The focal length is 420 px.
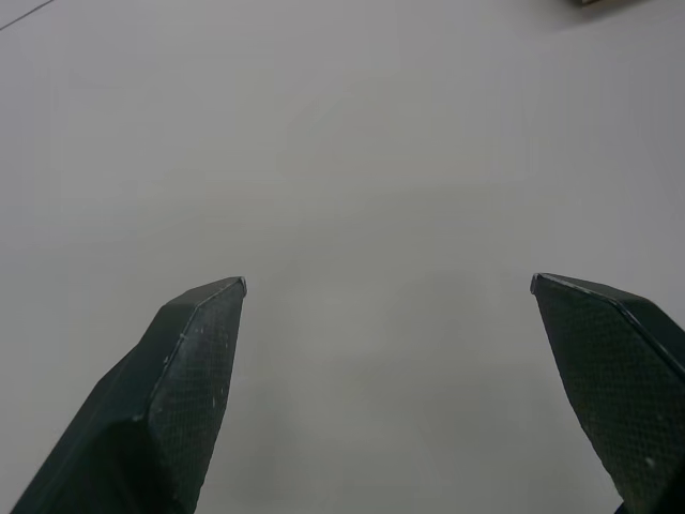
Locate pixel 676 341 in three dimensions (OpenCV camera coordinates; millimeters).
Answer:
(51, 12, 63)

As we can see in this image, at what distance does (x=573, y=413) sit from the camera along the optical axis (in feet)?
0.256

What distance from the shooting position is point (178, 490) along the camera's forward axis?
60mm

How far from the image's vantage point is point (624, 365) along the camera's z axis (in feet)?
0.227

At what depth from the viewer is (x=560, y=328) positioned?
3.52 inches

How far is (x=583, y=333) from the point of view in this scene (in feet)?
0.262

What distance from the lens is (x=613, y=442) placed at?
0.235ft

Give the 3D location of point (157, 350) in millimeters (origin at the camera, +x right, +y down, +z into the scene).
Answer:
(-28, 14, 63)

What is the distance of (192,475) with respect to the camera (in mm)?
66

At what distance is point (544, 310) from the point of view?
9.7 centimetres

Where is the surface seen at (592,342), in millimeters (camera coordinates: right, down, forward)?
(46, 15, 77)

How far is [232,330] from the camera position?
3.65 inches
